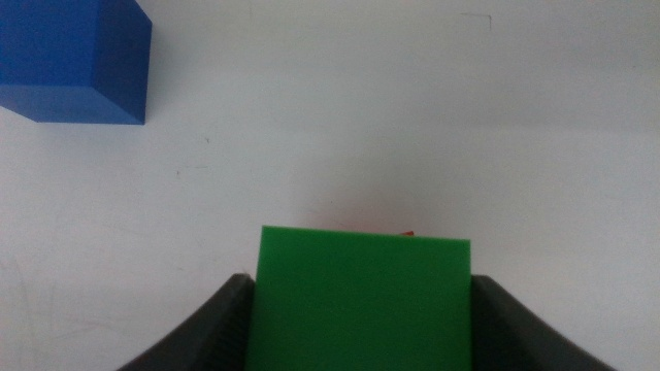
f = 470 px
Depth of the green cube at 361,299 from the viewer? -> 11.0 cm.
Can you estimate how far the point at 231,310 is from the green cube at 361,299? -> 3.1 cm.
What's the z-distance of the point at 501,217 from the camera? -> 21.6 cm.
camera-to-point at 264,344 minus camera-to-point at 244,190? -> -10.8 cm.
